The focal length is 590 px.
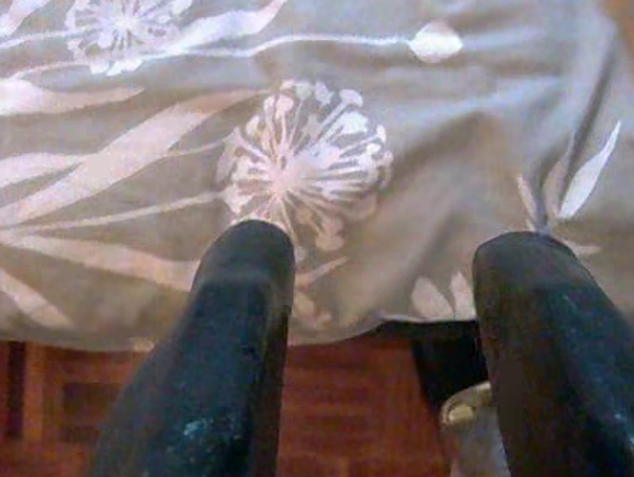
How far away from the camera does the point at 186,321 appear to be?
70mm

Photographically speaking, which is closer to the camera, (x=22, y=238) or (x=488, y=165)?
(x=488, y=165)

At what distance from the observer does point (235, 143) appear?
0.831 ft

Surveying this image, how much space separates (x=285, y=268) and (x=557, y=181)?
17.5 centimetres

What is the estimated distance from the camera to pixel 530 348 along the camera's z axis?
75mm

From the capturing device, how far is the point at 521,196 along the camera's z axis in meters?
0.23

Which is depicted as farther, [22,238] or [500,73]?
[22,238]

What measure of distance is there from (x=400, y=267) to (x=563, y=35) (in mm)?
118

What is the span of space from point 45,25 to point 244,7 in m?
0.09

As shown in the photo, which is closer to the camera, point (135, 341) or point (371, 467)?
point (135, 341)

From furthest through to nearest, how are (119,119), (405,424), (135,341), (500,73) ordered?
(405,424), (135,341), (119,119), (500,73)

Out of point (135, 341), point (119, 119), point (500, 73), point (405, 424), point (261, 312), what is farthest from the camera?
point (405, 424)

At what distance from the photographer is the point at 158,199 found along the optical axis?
0.26 m

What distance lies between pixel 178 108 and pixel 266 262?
7.39 inches

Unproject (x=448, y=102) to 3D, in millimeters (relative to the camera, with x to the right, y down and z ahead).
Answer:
(54, -56, 235)

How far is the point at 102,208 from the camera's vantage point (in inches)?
10.46

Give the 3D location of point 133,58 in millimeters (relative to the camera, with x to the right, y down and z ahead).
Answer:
(-83, -81, 260)

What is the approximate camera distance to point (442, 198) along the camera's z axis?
0.784 ft

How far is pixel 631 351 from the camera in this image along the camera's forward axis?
0.06 m

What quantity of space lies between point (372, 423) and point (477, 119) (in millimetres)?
530

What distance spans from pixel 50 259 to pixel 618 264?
0.840 ft

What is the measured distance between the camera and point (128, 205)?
0.866 feet

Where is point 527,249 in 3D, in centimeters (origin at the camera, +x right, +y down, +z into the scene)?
(3.4, 0.2, 9.2)
